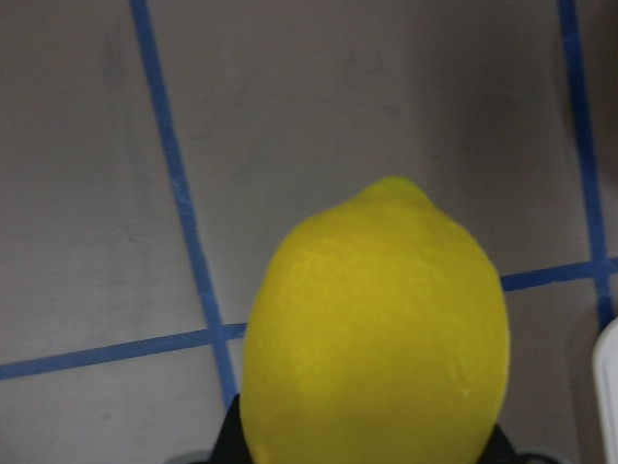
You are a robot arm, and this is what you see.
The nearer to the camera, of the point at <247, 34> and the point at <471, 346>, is the point at <471, 346>.
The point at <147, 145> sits 11.8 inches from the camera.
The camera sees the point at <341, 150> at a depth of 11.7 inches.
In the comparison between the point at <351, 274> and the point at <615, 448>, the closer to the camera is the point at <351, 274>.
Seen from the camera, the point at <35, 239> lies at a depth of 12.2 inches.
